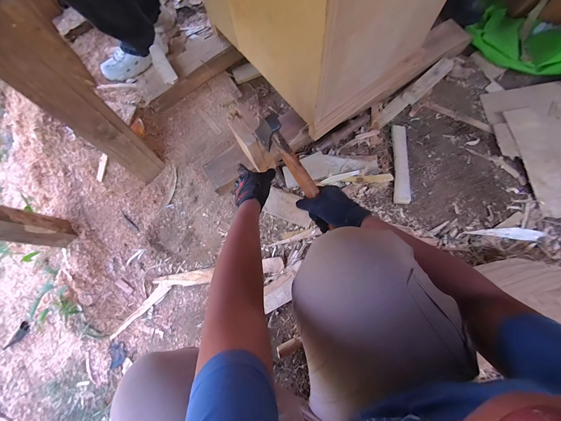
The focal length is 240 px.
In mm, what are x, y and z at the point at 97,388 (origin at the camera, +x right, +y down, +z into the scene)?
(-752, 733, 994)

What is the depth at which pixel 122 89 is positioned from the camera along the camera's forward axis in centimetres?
96.9

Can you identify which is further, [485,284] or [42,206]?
[42,206]

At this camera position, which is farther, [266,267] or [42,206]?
[42,206]

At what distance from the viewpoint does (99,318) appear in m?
0.972

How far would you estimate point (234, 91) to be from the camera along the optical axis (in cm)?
94.6

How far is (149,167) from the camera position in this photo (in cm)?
91.0

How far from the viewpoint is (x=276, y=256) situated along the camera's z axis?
808mm

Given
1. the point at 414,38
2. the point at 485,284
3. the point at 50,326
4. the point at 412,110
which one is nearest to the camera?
the point at 485,284

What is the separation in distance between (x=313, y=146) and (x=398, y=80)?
0.371 metres

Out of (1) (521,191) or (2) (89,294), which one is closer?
(1) (521,191)

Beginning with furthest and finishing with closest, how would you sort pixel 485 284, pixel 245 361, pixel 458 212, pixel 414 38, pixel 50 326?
pixel 50 326 > pixel 458 212 > pixel 414 38 > pixel 485 284 > pixel 245 361

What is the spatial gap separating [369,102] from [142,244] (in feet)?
3.347

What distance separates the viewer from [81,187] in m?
0.962

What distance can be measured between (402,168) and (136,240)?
104.9 centimetres

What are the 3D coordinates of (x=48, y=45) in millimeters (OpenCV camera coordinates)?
(-463, -329, 483)

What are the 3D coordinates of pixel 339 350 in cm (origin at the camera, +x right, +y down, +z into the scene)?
(7.7, 18.3, 31.7)

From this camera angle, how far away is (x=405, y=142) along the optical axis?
841mm

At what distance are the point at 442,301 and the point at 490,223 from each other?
59.2 centimetres

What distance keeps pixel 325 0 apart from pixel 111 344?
135.2cm

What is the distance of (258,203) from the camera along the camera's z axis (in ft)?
1.775

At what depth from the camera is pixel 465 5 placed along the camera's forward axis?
0.986m

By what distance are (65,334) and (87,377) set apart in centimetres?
23.2
